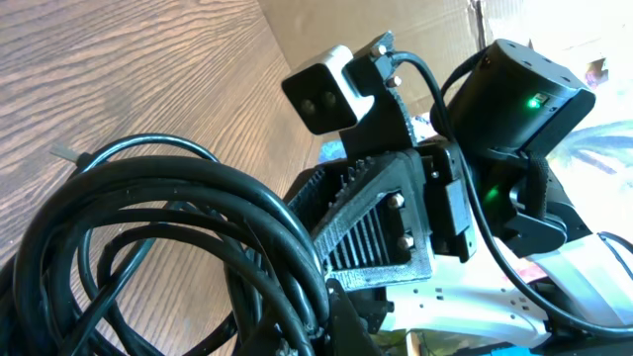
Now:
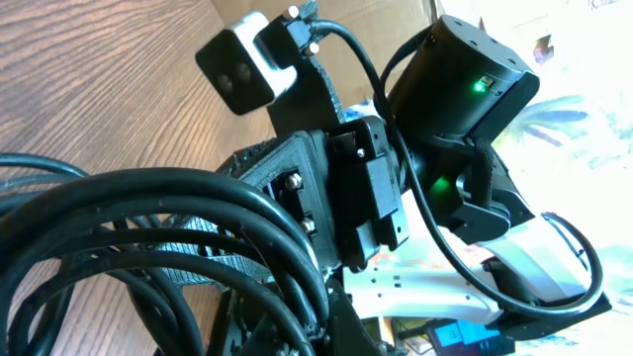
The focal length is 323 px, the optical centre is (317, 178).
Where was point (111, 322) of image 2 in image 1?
[173, 305]
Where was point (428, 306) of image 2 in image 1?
[471, 321]
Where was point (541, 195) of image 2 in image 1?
[590, 224]
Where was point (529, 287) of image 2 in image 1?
[580, 310]
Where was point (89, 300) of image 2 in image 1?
[158, 281]
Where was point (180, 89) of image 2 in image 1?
[238, 99]
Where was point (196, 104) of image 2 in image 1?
[250, 113]
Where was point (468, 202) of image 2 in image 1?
[522, 213]
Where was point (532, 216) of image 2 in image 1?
[589, 232]
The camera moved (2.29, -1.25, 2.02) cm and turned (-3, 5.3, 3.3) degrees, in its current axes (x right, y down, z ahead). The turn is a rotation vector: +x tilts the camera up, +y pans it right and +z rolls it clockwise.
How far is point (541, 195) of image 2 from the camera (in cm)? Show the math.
In image 1: (590, 224)
Lens distortion: small
Without the rotation = (590, 224) rotated by (3, -5.3, -3.3) degrees = (543, 191)
Disparity in y = 191 - 195 = -4 px, too small to triangulate
Estimated depth: about 107.2 cm
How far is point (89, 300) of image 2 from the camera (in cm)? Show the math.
In image 1: (158, 281)
Lens distortion: small
Without the rotation = (158, 281) rotated by (3, -5.3, -3.3) degrees = (128, 277)
Disparity in x = 128 - 89 = 39 px
Pixels from centre = 128 - 317 = -189 px
Depth = (focal length * move right - pixels from centre * move ahead) / disparity = (323 * 2.29 - (-189) * 2.02) / 39 = (739.67 - (-381.78)) / 39 = 1121.45 / 39 = 28.8 cm
